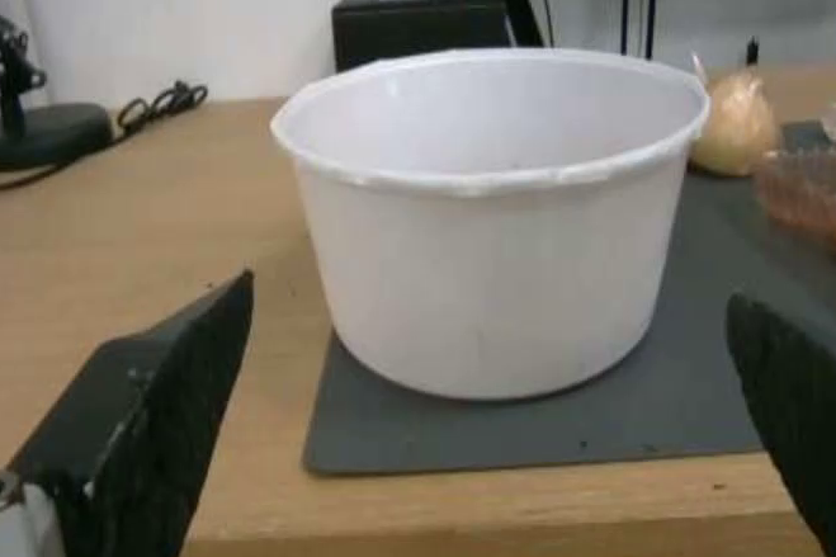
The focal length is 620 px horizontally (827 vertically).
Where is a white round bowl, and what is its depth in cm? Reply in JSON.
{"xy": [489, 190], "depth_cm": 23.3}
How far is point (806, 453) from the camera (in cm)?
9.9
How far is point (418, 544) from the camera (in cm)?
24.8
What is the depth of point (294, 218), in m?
0.496
